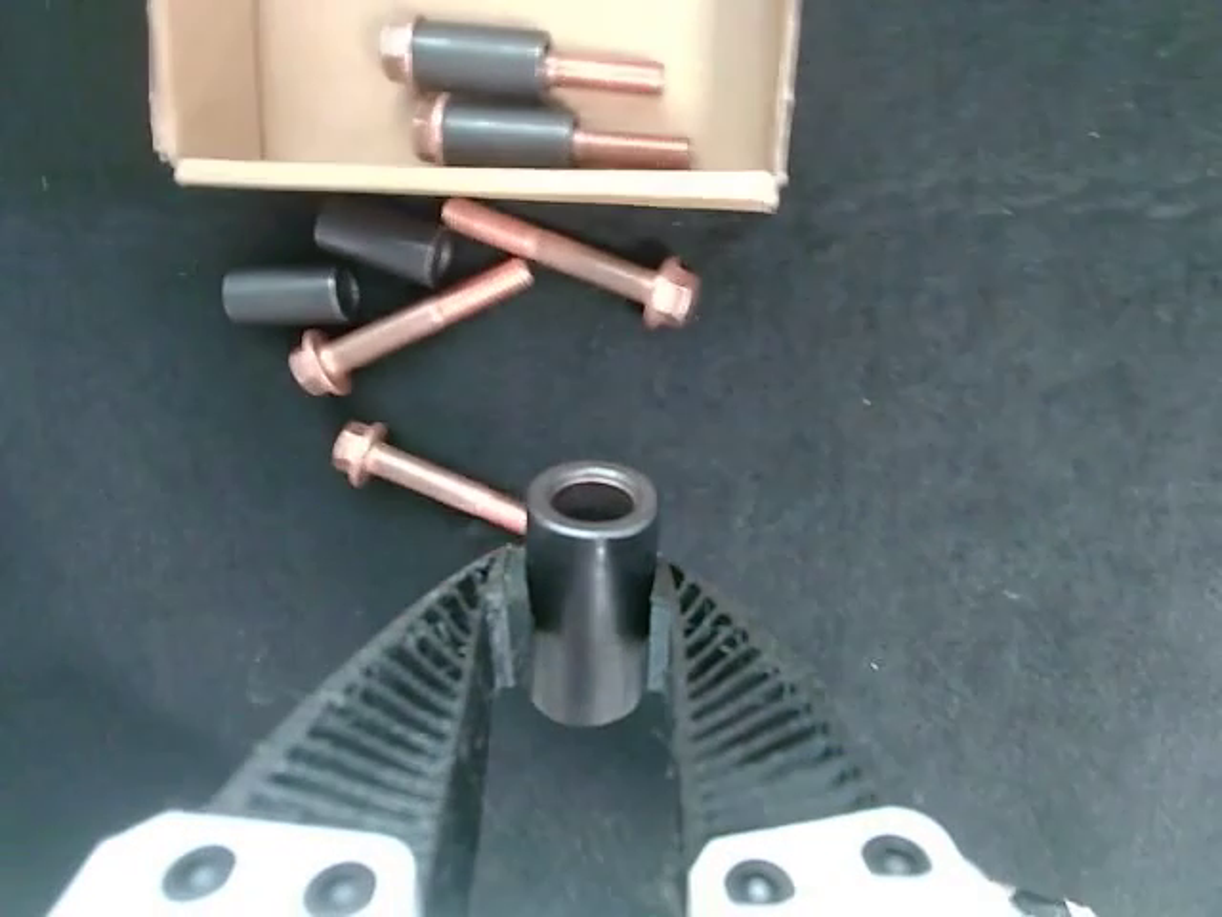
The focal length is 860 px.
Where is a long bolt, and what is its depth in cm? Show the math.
Position in the image: (319, 363)
Edge pixels: (294, 373), (505, 299)
Apparent span = sqrt((505 - 294)**2 + (373 - 299)**2) = 224 px
Real span ~ 6.6 cm
Depth = focal length * real span / apparent span = 860 * 6.6 / 224 = 25.3 cm
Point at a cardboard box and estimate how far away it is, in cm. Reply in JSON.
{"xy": [273, 94], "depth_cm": 25.3}
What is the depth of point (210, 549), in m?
0.293
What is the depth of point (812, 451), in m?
0.253
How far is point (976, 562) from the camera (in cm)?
25.2
